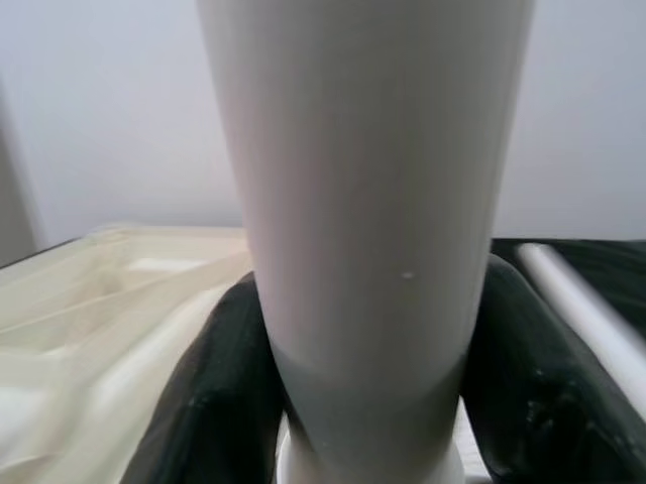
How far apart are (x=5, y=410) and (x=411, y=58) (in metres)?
0.335

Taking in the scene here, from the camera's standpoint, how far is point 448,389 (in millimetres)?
65

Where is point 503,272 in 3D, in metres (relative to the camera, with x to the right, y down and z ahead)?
(0.031, 0.006, 0.070)

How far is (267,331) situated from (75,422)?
282mm

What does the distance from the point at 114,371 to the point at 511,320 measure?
13.93 inches

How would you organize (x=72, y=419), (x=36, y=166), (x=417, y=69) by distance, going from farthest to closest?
1. (x=36, y=166)
2. (x=72, y=419)
3. (x=417, y=69)

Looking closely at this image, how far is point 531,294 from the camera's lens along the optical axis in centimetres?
6.6

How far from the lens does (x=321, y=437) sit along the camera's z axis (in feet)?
0.220

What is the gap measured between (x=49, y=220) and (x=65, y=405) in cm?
52.2

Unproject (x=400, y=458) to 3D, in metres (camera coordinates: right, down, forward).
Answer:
(0.013, 0.037, 0.068)

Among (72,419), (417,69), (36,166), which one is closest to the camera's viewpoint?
(417,69)

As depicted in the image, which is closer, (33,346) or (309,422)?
(309,422)

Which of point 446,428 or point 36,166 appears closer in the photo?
point 446,428

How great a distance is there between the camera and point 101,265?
0.527 meters

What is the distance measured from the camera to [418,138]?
0.054 m

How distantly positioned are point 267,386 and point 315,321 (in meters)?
0.015

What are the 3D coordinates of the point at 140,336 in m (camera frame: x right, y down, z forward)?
(-0.173, 0.093, 0.381)

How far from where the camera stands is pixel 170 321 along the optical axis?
419 mm

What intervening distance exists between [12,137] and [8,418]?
0.590m

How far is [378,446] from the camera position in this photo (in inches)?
2.57

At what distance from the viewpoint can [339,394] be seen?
0.060 meters

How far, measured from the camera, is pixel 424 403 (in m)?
0.063
